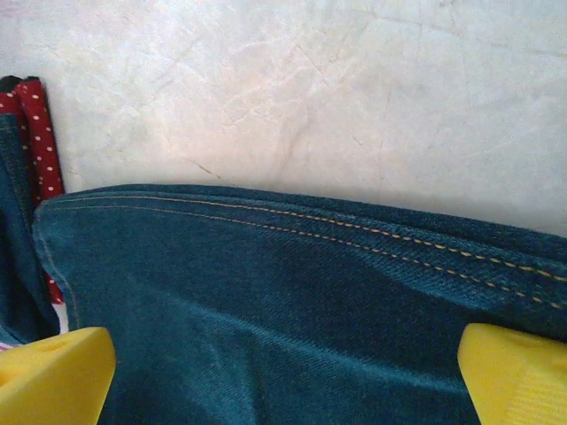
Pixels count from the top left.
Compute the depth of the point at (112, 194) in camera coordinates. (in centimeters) 20.8 centimeters
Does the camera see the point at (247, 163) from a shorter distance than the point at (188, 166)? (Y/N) Y
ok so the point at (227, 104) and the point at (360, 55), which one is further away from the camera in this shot the point at (227, 104)
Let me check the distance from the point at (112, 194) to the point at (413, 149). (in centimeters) 17.5 centimeters
